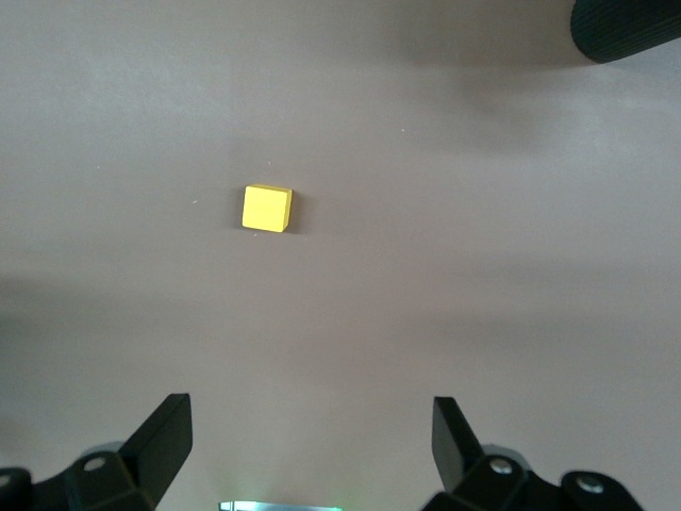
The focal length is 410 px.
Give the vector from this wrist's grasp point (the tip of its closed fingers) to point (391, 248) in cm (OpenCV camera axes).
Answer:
(7.4, -7.1, 38.6)

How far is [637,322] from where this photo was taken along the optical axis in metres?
0.570

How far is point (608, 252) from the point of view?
54.7 cm

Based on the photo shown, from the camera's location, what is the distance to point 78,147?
0.524 metres

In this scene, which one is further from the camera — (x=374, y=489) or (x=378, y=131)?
(x=374, y=489)

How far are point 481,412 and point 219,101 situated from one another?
1.846 ft

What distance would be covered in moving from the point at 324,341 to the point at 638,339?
1.459 ft

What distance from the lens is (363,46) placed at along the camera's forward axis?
491mm

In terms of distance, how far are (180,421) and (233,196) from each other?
426mm

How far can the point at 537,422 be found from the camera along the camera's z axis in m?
0.609

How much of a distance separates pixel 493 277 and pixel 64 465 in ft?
2.336

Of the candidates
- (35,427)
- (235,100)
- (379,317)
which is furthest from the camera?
(35,427)

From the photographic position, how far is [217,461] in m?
0.635

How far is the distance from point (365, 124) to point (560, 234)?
0.295m

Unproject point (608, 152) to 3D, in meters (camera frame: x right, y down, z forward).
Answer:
(0.335, -0.132, 0.517)

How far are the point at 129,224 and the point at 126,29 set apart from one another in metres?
0.238

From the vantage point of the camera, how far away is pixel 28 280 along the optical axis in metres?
0.568

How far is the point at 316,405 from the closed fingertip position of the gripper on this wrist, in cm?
47.2

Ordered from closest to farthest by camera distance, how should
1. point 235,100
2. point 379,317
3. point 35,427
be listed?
1. point 235,100
2. point 379,317
3. point 35,427

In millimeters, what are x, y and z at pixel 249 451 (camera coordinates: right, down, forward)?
(-144, 299, 630)

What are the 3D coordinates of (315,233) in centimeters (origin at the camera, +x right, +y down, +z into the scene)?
(-3.7, -3.1, 54.7)

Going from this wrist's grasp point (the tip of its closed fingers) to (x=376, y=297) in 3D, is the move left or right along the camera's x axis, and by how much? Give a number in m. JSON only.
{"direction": "right", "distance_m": 0.056}

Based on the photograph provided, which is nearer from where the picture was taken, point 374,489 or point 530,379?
point 530,379

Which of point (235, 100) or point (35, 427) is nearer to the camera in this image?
point (235, 100)

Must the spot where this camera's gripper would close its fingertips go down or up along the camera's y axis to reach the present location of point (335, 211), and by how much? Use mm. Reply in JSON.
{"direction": "up", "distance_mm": 120}

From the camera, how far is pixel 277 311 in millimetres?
573

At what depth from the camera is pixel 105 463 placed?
0.106 metres
